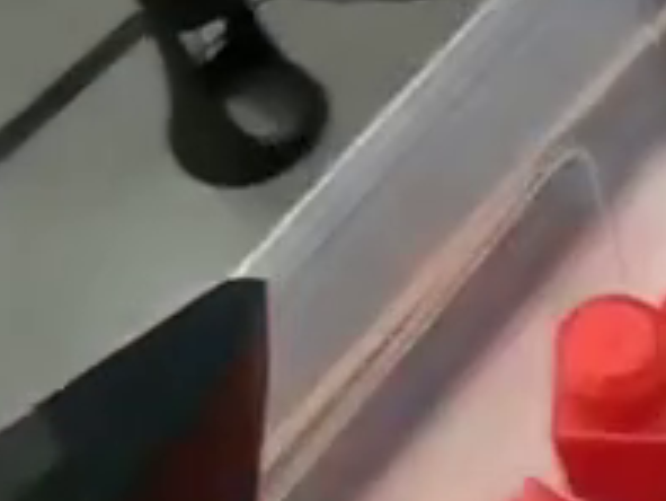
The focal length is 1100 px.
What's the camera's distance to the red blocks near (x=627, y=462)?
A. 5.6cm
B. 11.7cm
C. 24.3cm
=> C
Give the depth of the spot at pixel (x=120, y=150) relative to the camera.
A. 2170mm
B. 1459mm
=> B
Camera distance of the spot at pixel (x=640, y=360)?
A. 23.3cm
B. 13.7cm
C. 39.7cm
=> A
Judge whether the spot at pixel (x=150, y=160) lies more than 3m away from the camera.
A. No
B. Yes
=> A
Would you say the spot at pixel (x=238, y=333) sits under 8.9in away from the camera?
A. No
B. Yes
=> B
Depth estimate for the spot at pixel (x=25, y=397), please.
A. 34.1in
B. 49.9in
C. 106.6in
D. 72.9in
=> B
